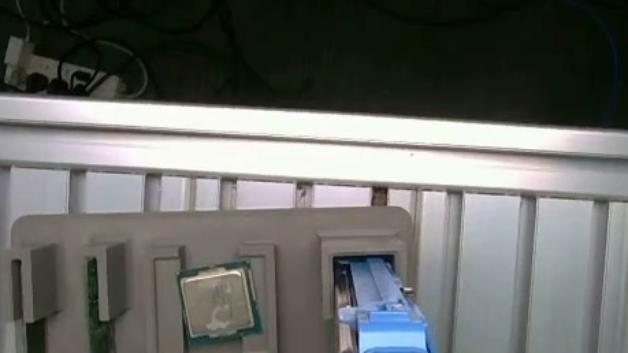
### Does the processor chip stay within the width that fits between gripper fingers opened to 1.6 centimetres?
no

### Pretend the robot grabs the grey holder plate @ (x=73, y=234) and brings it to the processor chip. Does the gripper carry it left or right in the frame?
right

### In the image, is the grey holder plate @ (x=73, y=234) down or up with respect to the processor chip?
up

